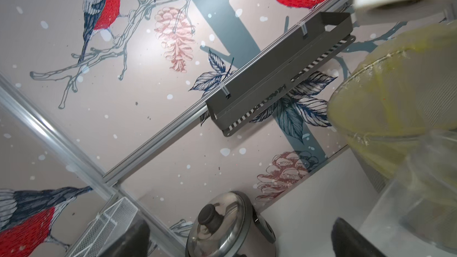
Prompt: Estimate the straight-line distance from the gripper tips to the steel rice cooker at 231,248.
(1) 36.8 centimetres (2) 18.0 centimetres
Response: (1)

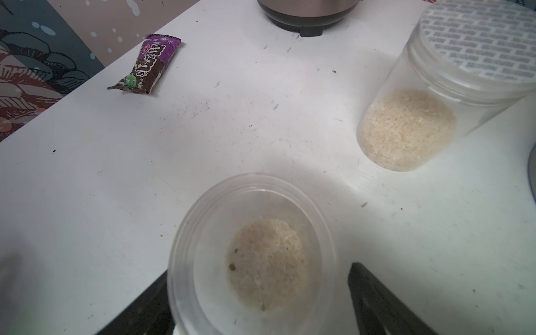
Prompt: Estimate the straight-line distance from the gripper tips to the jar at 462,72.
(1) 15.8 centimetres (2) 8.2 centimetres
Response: (1)

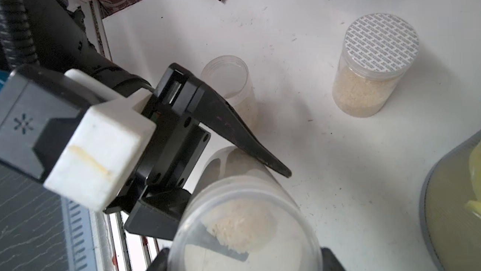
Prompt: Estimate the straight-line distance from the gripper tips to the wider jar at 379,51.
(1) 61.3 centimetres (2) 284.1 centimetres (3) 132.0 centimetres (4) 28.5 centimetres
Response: (4)

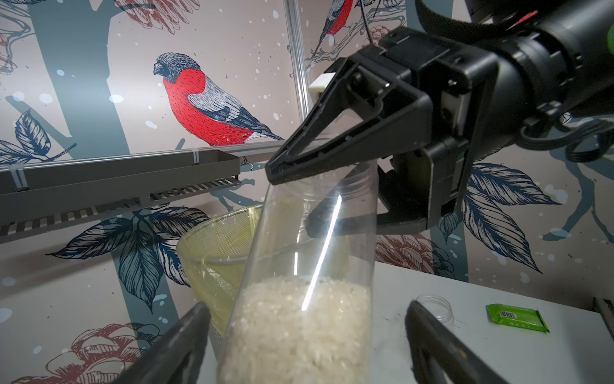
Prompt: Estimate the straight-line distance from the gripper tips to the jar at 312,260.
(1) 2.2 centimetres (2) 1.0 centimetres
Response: (1)

